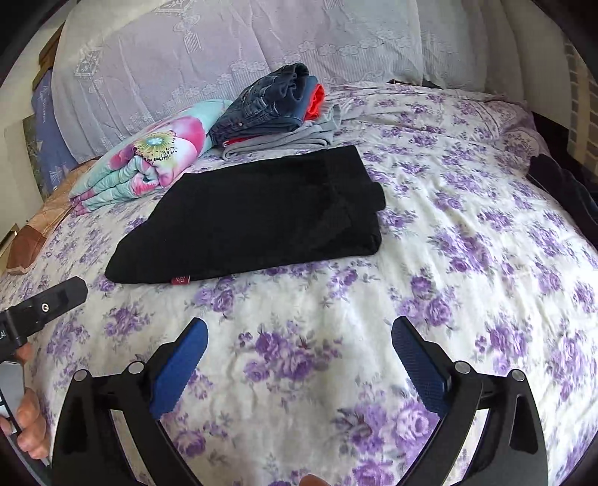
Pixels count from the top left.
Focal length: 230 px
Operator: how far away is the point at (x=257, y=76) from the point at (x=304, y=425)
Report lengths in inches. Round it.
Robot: 31 inches.
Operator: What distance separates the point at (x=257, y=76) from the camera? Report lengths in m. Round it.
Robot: 0.54 meters.
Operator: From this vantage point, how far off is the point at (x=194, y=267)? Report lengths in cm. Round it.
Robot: 19 centimeters.
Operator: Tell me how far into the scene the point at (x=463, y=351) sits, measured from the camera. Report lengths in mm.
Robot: 109 millimeters.
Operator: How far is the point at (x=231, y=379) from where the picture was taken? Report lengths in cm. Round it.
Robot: 12 centimeters.
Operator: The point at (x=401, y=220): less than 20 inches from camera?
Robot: Yes.
